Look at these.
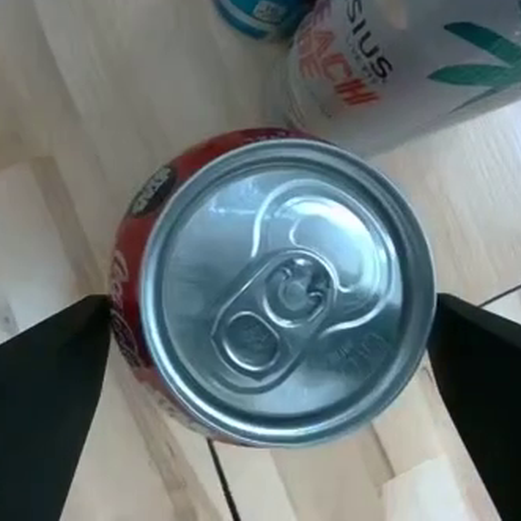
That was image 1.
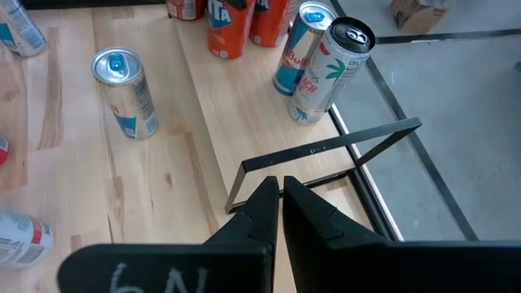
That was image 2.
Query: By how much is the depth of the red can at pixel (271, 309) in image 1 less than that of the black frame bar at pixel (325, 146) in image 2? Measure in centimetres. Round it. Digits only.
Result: 15
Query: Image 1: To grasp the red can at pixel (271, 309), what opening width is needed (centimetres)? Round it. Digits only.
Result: 6
